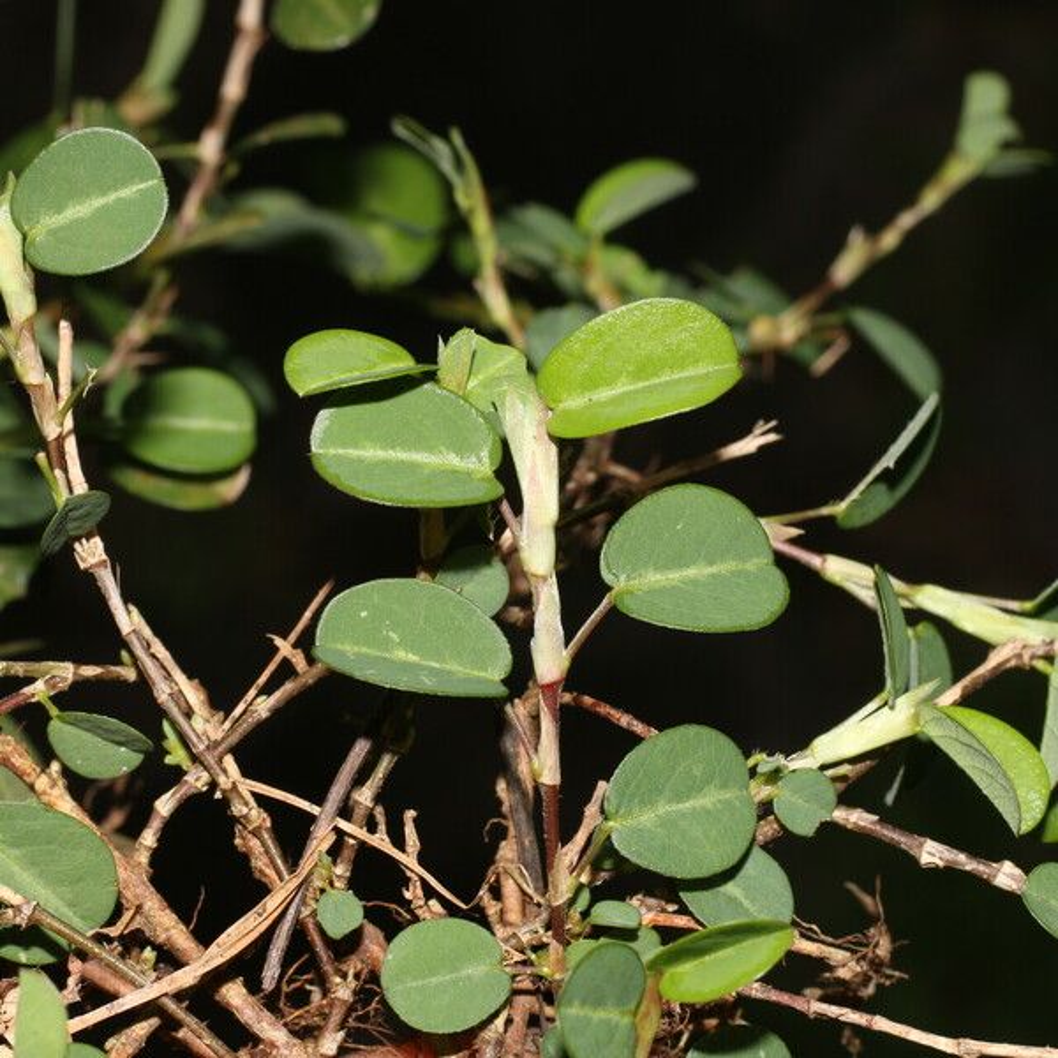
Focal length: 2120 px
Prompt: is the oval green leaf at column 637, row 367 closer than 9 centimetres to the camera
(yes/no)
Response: No.

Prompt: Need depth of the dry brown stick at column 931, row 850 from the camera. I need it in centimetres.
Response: Approx. 15.8 centimetres.

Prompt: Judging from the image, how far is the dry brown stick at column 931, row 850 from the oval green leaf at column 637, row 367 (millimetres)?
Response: Approx. 43 millimetres.

